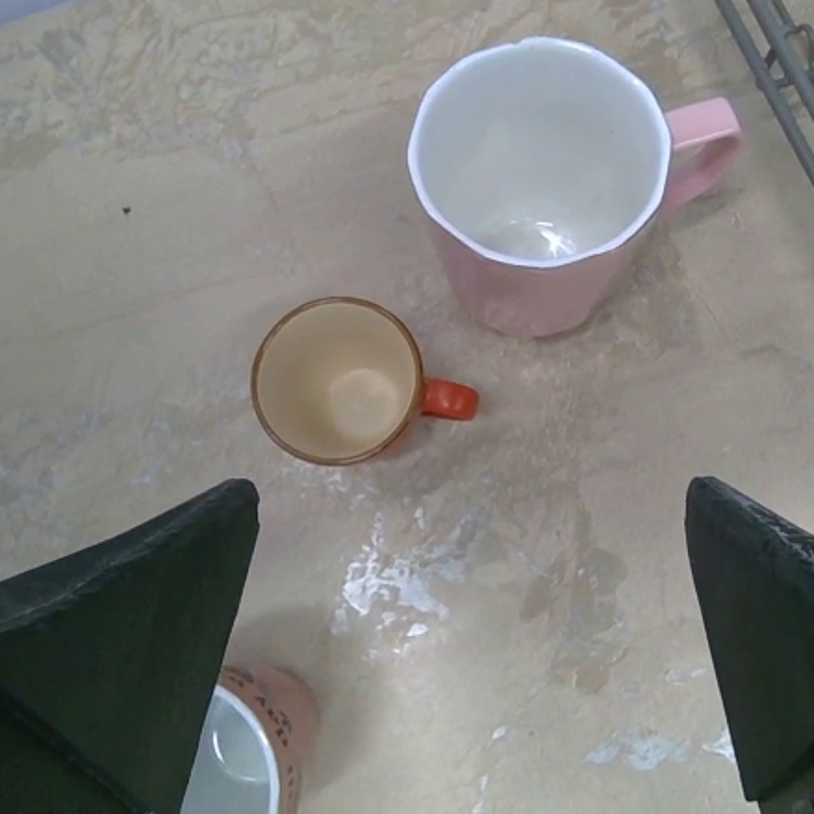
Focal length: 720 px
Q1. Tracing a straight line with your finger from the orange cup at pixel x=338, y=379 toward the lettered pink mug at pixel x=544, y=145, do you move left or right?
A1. right

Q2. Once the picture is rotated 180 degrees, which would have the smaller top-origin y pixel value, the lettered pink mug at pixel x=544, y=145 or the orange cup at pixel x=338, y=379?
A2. the orange cup

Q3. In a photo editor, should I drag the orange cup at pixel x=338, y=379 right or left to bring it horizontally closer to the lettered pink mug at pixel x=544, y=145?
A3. right

